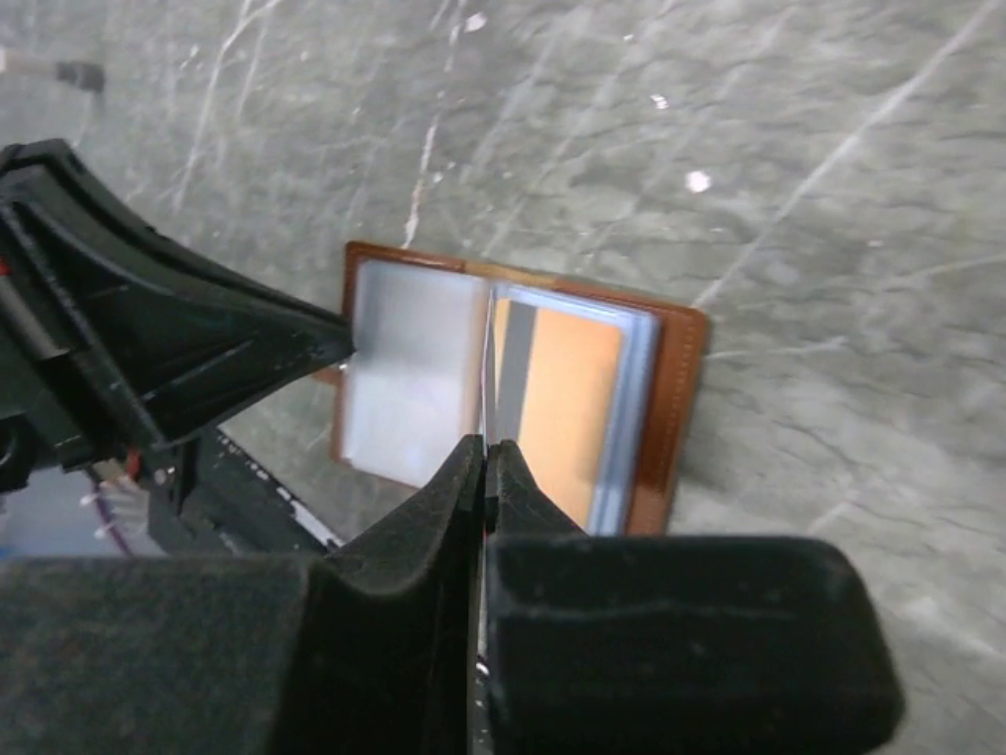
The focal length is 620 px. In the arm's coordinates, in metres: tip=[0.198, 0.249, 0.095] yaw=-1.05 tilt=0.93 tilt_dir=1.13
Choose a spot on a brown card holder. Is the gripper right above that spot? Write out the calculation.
Brown card holder: at (682, 323)
Where the gripper would land: (644, 392)
Offset right in the picture ≈ 0.012 m
Offset up in the picture ≈ 0.024 m
Picture right, in the arm's axes = (cos(yaw), sin(yaw)) = (cos(-1.05), sin(-1.05)) = (0.498, -0.867)
Picture up, in the arm's axes = (-sin(yaw), cos(yaw)) = (0.867, 0.498)
Move = offset right * picture right + offset up * picture up = 0.012 * (0.498, -0.867) + 0.024 * (0.867, 0.498) = (0.027, 0.002) m
New position = tip + move = (0.198, 0.249) + (0.027, 0.002) = (0.225, 0.251) m
Length of the move = sqrt(0.027^2 + 0.002^2) = 0.027 m
Lined up (within 0.02 m)? 0.027 >= 0.02, so no
